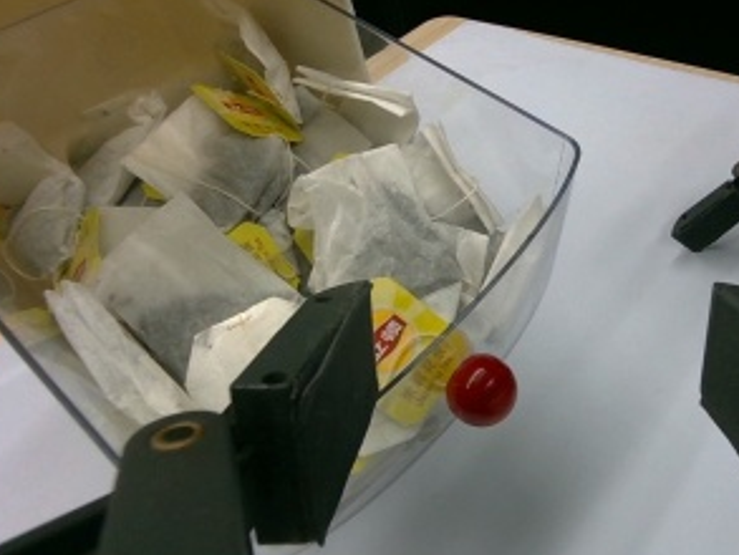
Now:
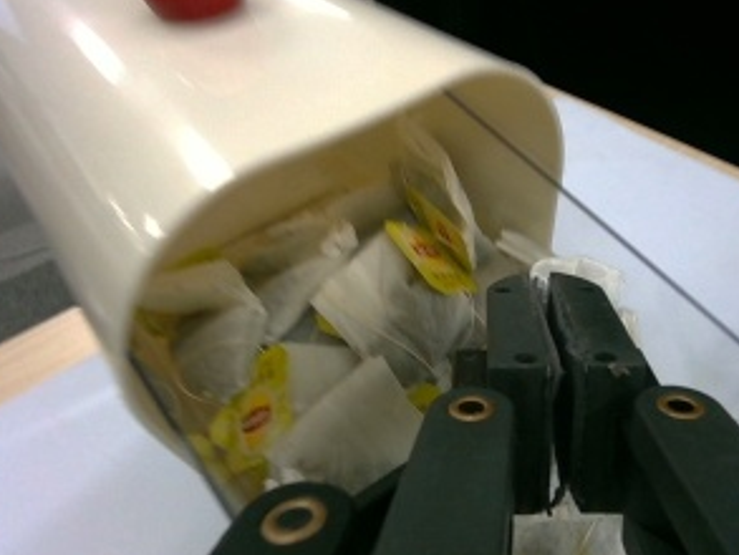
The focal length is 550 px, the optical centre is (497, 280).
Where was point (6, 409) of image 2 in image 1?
out of view
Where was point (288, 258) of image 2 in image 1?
[105, 134]
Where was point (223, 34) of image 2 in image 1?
out of view
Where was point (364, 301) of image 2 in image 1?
[176, 155]
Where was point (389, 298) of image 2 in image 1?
[202, 150]
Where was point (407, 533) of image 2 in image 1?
on the gripper
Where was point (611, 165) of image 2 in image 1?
[520, 72]
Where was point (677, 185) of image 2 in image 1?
[586, 78]
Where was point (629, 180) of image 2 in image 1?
[538, 82]
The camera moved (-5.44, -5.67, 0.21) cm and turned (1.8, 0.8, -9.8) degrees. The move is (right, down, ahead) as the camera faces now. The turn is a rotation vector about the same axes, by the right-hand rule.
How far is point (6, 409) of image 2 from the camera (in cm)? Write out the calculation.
Match in image 1: out of view, so can't triangulate
Depth by eye ≈ 30.0 cm
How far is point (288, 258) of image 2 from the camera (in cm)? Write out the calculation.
Match in image 1: (105, 134)
Lens distortion: small
Without the rotation = (105, 134) rotated by (-1.8, -0.8, 9.8) degrees = (126, 86)
Parallax in y = 86 - 258 = -172 px
Pixels from centre = 86 - 280 = -194 px
Depth = (focal length × move down - pixels from centre × move ahead) / parallax = (550 × (-5.67) - (-194) × 0.21) / (-172) = (-3118.5 - (-40.74)) / (-172) = -3077.76 / (-172) = 17.9 cm
